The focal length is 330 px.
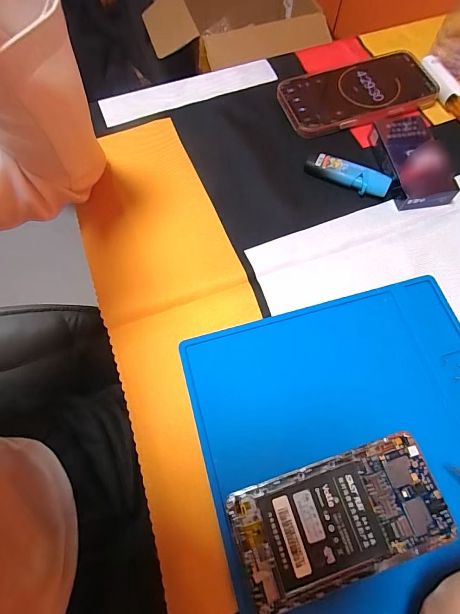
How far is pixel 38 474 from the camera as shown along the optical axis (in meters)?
0.373

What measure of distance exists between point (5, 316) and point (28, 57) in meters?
0.383

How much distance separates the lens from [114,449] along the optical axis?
444mm

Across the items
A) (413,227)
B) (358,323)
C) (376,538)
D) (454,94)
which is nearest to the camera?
(376,538)

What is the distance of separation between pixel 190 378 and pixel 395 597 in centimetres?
19.3

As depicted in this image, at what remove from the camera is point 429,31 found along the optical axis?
0.431 metres

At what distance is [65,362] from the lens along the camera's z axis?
49.8 centimetres

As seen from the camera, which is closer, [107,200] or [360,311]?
[360,311]

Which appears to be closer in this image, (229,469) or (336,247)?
(229,469)

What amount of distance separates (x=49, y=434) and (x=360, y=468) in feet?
1.272

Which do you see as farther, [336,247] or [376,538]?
[336,247]

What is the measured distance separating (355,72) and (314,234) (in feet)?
0.703

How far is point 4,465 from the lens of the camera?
14.23 inches

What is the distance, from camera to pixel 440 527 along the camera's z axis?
220 mm

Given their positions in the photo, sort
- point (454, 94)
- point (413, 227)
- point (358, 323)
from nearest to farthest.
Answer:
point (358, 323)
point (413, 227)
point (454, 94)

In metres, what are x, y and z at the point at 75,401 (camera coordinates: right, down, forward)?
(-0.229, 0.139, 0.496)

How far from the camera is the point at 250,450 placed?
245 millimetres

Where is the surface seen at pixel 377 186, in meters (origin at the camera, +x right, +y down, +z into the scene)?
(0.141, -0.115, 0.321)

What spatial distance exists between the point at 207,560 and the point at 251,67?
490mm

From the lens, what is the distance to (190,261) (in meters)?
0.305

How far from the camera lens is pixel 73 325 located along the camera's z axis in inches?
19.79

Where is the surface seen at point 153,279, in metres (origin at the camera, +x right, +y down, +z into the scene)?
(-0.068, -0.024, 0.297)

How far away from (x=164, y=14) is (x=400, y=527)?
3.414 feet
